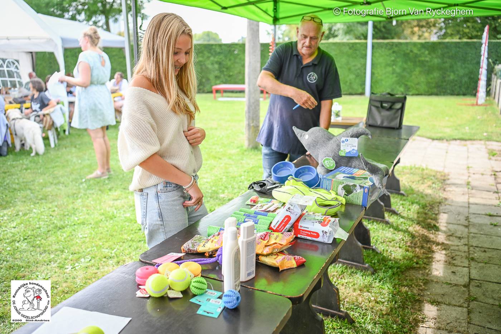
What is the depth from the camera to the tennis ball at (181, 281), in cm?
122.9
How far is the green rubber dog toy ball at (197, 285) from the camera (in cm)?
122.6
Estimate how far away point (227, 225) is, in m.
1.212
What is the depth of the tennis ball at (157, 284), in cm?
120.2
